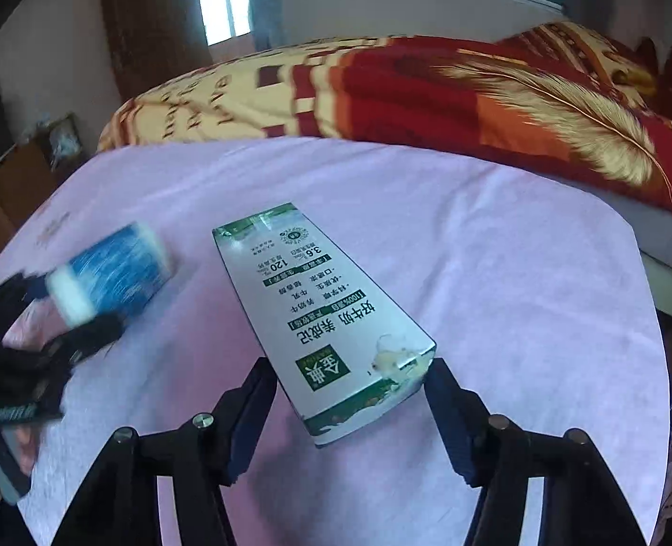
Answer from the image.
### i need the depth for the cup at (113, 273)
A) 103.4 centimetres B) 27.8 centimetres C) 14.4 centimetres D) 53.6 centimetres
C) 14.4 centimetres

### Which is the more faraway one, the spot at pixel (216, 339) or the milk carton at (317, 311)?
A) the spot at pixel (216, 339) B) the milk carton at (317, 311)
A) the spot at pixel (216, 339)

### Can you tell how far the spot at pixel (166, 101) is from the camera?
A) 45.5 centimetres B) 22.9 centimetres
A) 45.5 centimetres

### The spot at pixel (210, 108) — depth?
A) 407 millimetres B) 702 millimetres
A) 407 millimetres

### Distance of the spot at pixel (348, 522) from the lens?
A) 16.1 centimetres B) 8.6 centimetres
B) 8.6 centimetres

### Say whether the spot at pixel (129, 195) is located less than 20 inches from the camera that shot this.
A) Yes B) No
A) Yes

